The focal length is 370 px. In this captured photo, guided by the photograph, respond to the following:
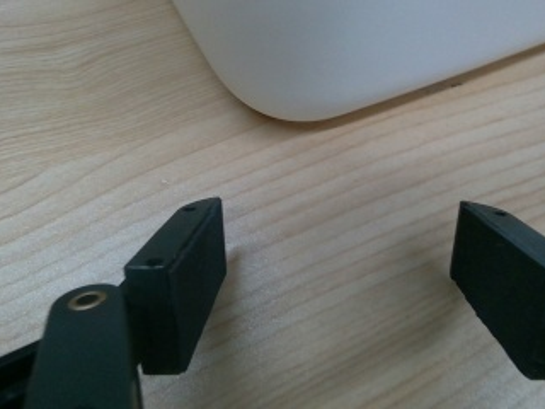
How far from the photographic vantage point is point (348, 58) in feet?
0.336

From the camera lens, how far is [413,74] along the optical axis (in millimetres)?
119

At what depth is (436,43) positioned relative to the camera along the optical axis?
0.111m

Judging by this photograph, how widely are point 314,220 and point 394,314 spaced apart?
36 millimetres

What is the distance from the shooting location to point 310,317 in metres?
0.101

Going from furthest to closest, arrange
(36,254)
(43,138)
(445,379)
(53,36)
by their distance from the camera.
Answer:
1. (53,36)
2. (43,138)
3. (36,254)
4. (445,379)

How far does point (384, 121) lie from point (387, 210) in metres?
0.037

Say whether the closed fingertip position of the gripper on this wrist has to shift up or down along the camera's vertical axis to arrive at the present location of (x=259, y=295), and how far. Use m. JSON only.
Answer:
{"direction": "down", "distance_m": 0.018}

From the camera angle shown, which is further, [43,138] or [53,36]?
[53,36]

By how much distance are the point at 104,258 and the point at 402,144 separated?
0.103 m

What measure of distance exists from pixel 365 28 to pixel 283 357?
0.089 m

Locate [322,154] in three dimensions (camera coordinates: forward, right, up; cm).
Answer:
(12.7, 1.8, 1.7)

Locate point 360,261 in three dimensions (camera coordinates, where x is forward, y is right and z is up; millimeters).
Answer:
(108, 26, -17)

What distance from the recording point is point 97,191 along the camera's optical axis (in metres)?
0.123

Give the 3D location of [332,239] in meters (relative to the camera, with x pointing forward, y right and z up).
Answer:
(0.112, 0.019, -0.011)

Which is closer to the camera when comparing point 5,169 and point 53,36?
point 5,169

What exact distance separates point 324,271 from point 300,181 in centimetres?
3.2

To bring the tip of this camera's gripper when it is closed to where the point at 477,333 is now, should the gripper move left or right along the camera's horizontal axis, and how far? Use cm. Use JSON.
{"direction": "right", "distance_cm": 3.7}

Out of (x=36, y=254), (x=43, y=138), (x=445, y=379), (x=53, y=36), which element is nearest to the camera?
(x=445, y=379)

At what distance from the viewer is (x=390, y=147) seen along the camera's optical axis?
12.8 centimetres

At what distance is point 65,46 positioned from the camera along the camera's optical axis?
0.159 metres

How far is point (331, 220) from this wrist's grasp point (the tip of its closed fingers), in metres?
0.003

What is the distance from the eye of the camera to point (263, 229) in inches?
4.49

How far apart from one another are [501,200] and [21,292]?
147 millimetres

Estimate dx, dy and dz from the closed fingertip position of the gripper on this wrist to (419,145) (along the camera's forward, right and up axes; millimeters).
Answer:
(15, 33, 28)

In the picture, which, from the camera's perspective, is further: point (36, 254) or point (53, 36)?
point (53, 36)

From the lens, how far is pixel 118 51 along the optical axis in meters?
0.156
